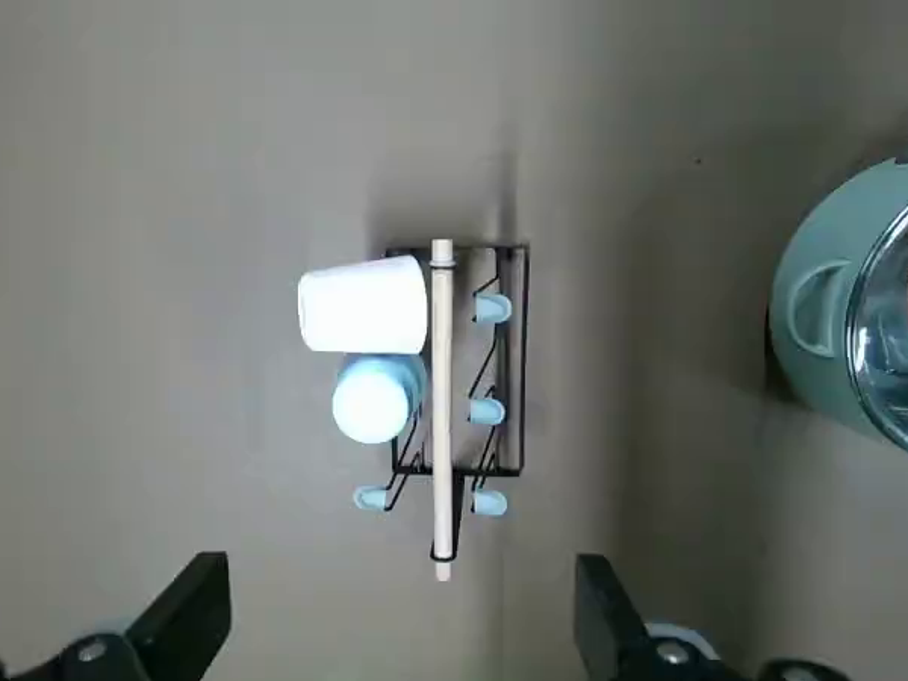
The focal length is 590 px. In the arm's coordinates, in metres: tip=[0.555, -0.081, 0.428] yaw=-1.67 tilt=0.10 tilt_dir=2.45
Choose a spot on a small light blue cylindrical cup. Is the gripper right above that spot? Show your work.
Small light blue cylindrical cup: at (379, 392)
Where the gripper would land: (450, 370)
Gap right in the picture ≈ -0.052 m
Gap up in the picture ≈ -0.020 m
Picture right, in the arm's axes = (cos(yaw), sin(yaw)) = (cos(-1.67), sin(-1.67)) = (-0.099, -0.995)
Picture up, in the arm's axes = (-sin(yaw), cos(yaw)) = (0.995, -0.099)
Move = gap right · picture right + gap up · picture up = -0.052 · (-0.099, -0.995) + (-0.020) · (0.995, -0.099) = (-0.015, 0.054) m
Goal = tip + move = (0.555, -0.081) + (-0.015, 0.054) = (0.540, -0.027) m
Length of the move = √((-0.015)² + 0.054²) = 0.056 m
Lined up (within 0.02 m)? 0.056 ≥ 0.02, so no
